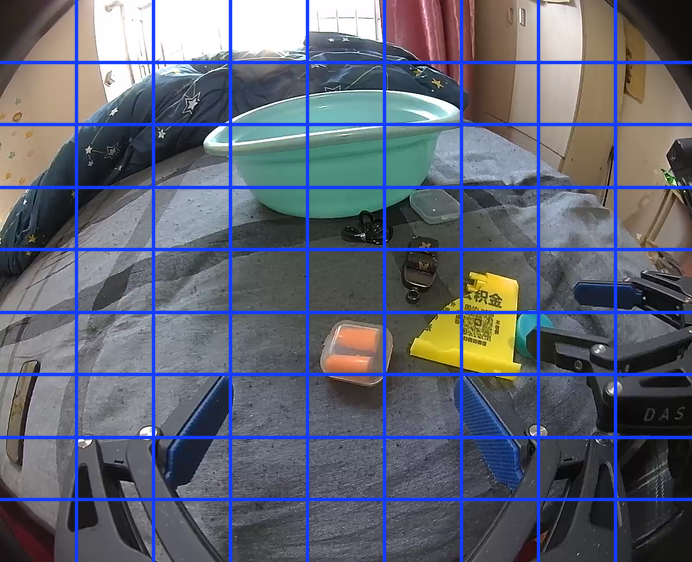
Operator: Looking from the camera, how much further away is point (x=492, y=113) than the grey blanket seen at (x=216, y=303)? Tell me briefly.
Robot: About 72.3 centimeters.
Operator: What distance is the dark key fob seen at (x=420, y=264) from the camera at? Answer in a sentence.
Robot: The camera is 17.7 centimeters from the dark key fob seen at (x=420, y=264).
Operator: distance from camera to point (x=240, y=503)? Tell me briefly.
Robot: 9.6 centimeters or so.
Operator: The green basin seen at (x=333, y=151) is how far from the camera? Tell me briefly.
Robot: 16.3 centimeters from the camera.
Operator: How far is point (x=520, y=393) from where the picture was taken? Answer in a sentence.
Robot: It's about 11.8 centimeters away.
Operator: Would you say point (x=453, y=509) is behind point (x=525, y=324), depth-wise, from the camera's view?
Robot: no
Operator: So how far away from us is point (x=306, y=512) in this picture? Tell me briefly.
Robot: Depth: 9.5 centimeters.
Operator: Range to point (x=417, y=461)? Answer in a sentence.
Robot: I'd say 10.6 centimeters.
